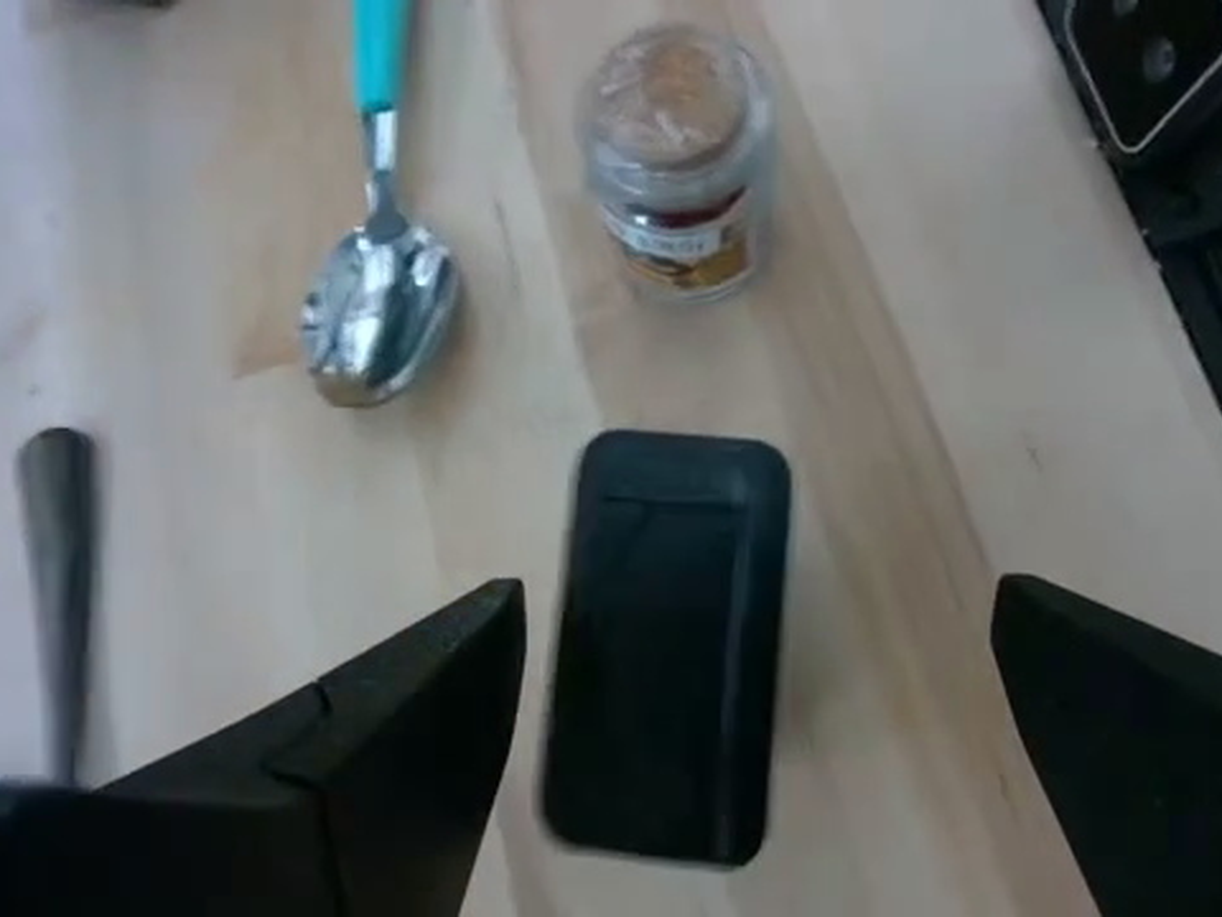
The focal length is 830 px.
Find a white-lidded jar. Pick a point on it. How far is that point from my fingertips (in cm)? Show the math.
Where the fingertips would meet: pixel (763, 610), depth ≈ 11.0 cm
White-lidded jar: pixel (675, 136), depth ≈ 15.2 cm
Ahead = object depth - fingertip depth = 15.2 - 11.0 = 4.2 cm
Right of the fingertips ≈ -1.2 cm
Down from the fingertips ≈ -8.0 cm
Straight-line distance = √(ahead² + right² + down²) = √(4.2² + (-1.2)² + (-8.0)²) = 9.1 cm
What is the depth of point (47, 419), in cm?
21.3
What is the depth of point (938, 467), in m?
0.191
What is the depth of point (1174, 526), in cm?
18.4
